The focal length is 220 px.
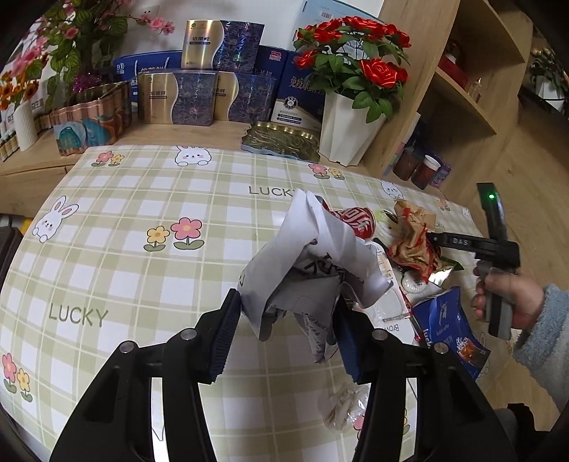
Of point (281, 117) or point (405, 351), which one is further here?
point (281, 117)

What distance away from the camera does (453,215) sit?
553 mm

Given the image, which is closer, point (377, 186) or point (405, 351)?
point (405, 351)

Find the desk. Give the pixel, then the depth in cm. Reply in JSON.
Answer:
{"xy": [117, 262], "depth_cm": 20.3}

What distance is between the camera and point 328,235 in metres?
0.086

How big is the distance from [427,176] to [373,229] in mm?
539

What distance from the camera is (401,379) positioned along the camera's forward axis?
0.154ft

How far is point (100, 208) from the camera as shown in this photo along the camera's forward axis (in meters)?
0.242

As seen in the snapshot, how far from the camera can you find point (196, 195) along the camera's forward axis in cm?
30.8

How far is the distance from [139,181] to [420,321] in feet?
1.532

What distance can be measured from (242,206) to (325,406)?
10.99 inches

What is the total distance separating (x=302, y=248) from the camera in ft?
0.286

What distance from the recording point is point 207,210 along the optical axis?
29.5 cm

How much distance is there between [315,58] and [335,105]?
0.424 feet

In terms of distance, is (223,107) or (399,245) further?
(223,107)

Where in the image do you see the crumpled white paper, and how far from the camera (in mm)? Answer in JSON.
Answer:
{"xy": [313, 262], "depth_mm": 90}

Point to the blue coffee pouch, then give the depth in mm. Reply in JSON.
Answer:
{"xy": [448, 330], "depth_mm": 225}

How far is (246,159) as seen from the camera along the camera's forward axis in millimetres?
409

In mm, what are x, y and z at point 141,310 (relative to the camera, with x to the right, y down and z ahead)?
(-144, 75, 180)

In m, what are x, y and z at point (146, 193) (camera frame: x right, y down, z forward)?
(-0.210, -0.066, 0.285)
